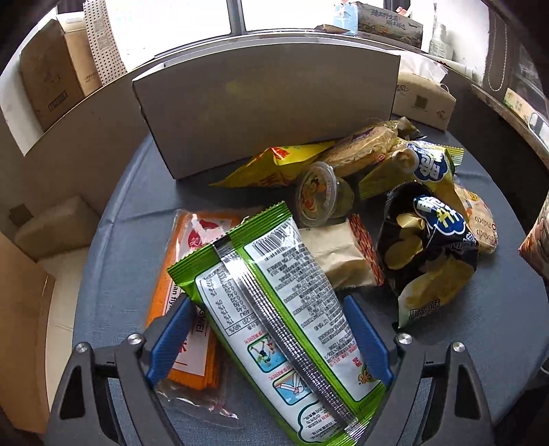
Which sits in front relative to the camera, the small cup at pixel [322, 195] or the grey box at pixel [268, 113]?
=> It looks like the small cup is nearer.
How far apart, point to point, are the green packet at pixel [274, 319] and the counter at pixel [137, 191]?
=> My estimate is 220 millimeters.
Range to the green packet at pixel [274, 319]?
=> 95 millimeters from the camera.
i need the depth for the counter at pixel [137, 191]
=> I'd say 212 millimeters.
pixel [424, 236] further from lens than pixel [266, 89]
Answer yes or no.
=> No
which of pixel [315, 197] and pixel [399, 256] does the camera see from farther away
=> Pixel [315, 197] is deeper.
